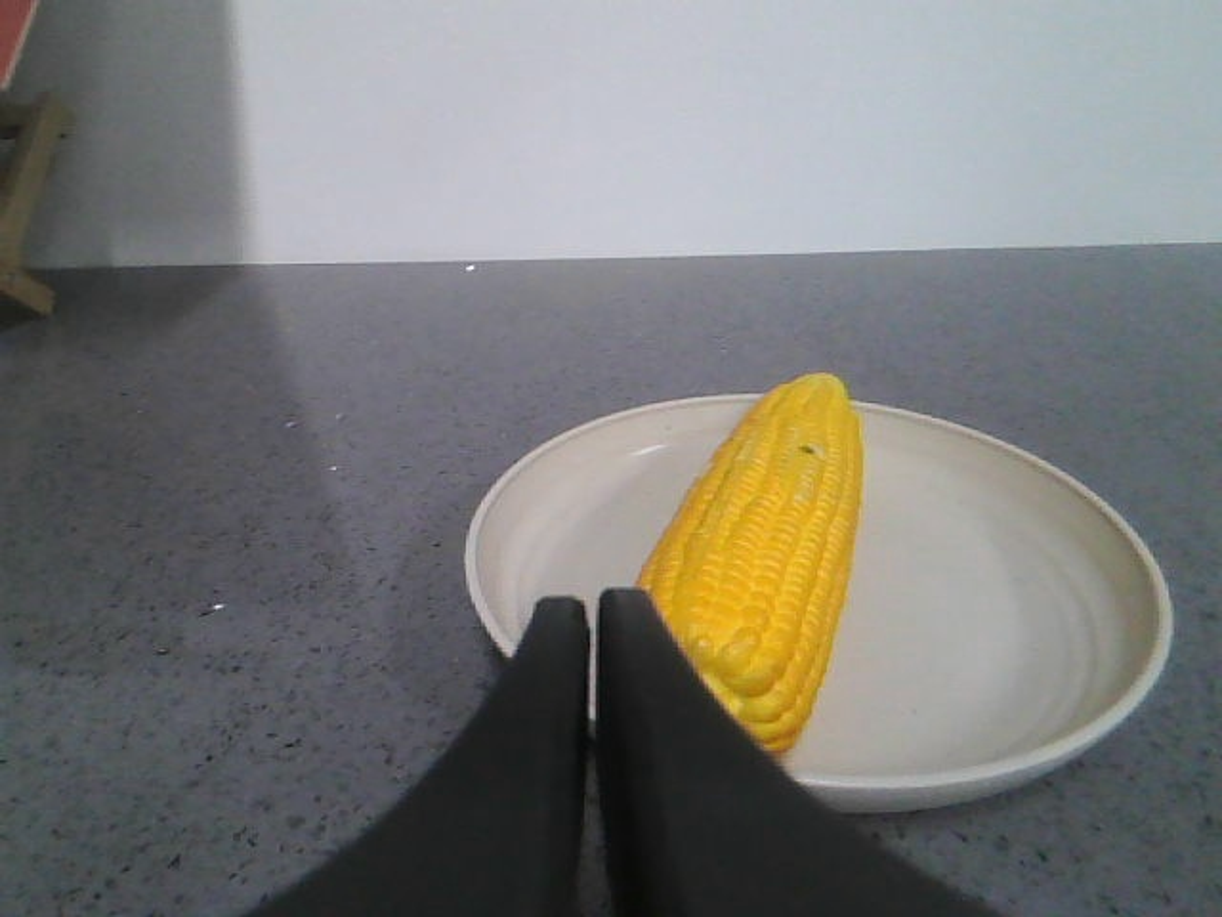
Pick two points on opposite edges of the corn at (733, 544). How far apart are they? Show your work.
Actual size ≈ 5.0 cm
Opposite edges: (668, 527), (849, 576)
Apparent size = √((849 - 668)² + (576 - 527)²) = 188 px
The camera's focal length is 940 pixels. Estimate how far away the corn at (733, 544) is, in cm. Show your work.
Depth = focal length × actual size / apparent size = 940 × 5.0 / 188 = 25.0 cm
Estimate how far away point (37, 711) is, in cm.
26.4
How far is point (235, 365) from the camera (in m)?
0.499
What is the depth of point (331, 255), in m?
0.668
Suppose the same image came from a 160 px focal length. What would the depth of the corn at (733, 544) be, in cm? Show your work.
Depth = focal length × actual size / apparent size = 160 × 5.0 / 188 = 4.3 cm
